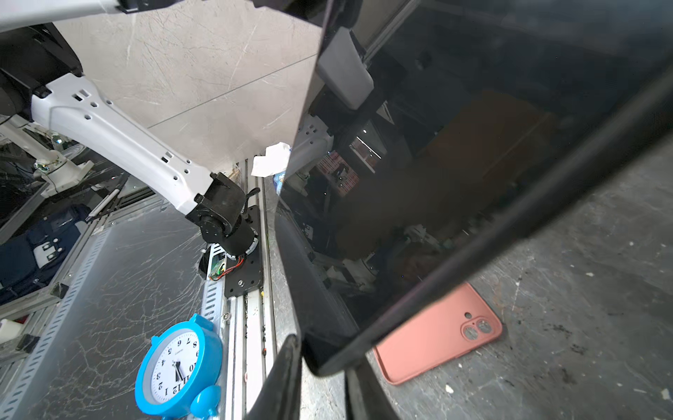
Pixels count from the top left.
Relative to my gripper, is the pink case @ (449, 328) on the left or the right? right
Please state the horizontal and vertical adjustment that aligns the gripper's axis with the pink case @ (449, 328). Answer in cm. 15 centimetres to the right / 17 centimetres down
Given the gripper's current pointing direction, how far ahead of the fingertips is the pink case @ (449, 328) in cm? 14 centimetres
